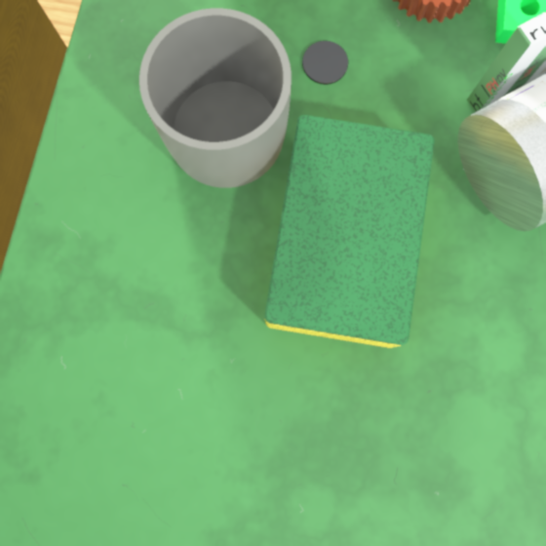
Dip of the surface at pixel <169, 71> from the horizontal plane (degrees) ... 89°
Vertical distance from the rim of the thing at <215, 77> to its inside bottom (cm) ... 5.6 centimetres
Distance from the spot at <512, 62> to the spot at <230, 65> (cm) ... 13.1 centimetres
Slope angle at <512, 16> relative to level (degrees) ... 0°
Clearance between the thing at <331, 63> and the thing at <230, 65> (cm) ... 2.2 centimetres
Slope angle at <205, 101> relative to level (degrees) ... 0°
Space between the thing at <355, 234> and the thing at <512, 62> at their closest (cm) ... 3.9 centimetres
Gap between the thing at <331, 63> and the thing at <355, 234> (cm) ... 3.2 centimetres
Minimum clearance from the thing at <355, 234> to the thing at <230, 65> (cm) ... 0.5 centimetres
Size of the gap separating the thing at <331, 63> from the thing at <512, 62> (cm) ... 6.4 centimetres
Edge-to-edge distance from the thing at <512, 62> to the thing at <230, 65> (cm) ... 9.4 centimetres
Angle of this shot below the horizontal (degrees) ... 80°
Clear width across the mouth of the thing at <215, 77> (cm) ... 5.8 centimetres
